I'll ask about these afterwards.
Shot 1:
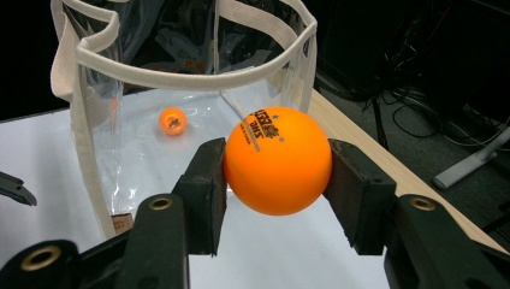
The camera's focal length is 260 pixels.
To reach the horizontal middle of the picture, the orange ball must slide right.
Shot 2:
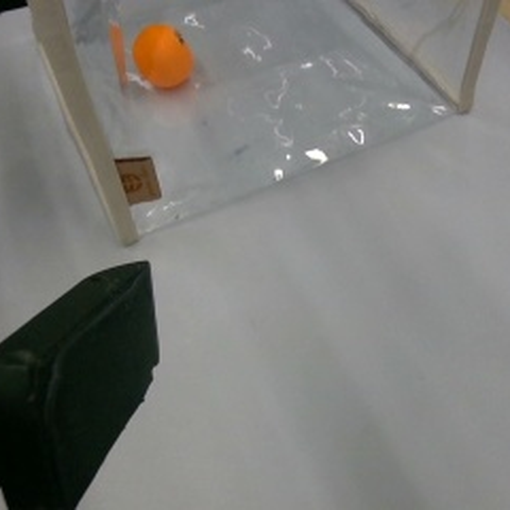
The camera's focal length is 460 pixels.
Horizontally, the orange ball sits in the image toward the left.
